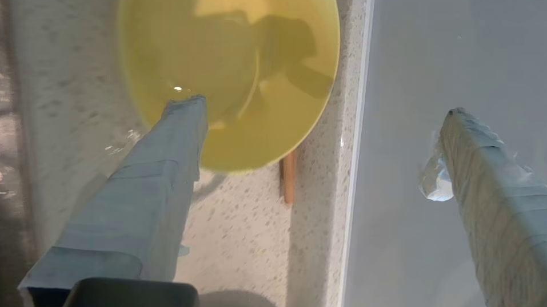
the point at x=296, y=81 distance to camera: 21.8 centimetres
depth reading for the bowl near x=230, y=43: 21.0 centimetres
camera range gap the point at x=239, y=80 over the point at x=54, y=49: 4.9 centimetres
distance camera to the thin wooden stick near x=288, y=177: 28.2 centimetres
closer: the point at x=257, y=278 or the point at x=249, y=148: the point at x=249, y=148
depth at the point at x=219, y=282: 26.3 centimetres
